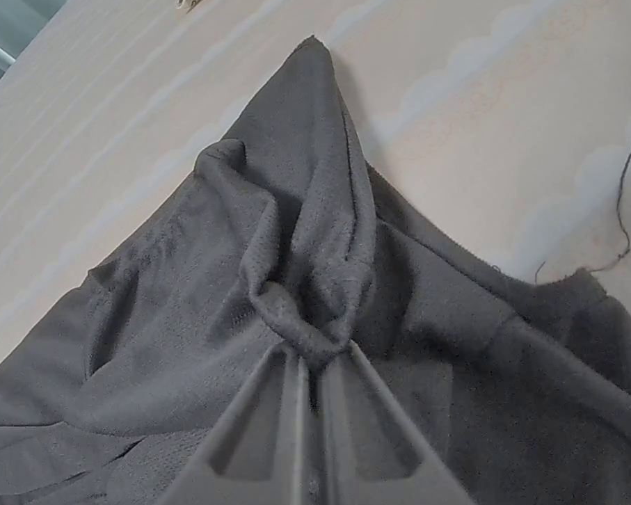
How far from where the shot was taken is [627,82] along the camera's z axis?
10.4 centimetres

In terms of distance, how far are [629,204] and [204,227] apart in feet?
0.55

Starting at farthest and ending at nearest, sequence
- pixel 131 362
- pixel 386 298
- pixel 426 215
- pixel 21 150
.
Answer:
pixel 21 150 > pixel 131 362 > pixel 426 215 > pixel 386 298

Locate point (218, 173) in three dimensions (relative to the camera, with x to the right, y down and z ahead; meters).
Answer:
(-0.043, -0.034, 0.153)

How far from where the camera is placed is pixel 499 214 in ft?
0.40

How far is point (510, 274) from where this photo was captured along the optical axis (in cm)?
11.4

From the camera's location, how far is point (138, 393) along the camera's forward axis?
146mm

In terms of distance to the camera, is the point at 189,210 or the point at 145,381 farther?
the point at 189,210

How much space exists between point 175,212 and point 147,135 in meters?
0.10

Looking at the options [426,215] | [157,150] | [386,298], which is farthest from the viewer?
[157,150]

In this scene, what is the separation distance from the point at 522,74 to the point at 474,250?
0.255ft

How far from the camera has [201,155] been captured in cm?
16.6

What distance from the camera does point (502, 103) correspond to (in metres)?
0.13

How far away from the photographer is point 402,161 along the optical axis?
0.470ft

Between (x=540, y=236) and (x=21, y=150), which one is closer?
(x=540, y=236)

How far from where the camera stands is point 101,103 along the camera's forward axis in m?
0.30

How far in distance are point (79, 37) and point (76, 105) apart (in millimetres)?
272

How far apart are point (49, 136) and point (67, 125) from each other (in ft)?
0.14

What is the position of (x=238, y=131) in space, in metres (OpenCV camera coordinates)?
(-0.038, -0.058, 0.167)

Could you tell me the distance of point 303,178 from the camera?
0.453 feet

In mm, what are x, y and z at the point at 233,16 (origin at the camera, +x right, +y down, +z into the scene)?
(-65, -182, 237)

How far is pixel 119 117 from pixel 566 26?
32.4cm
